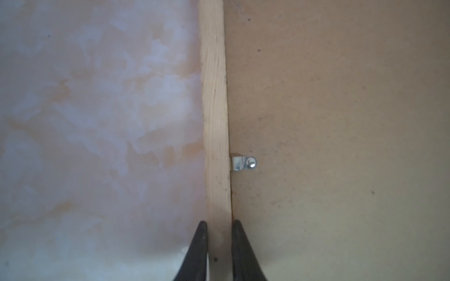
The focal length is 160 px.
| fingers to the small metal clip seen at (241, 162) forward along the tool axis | 2 centimetres |
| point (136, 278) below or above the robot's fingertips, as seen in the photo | Below |
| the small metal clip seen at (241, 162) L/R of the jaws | Right |
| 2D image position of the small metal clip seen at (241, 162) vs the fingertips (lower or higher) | Higher |
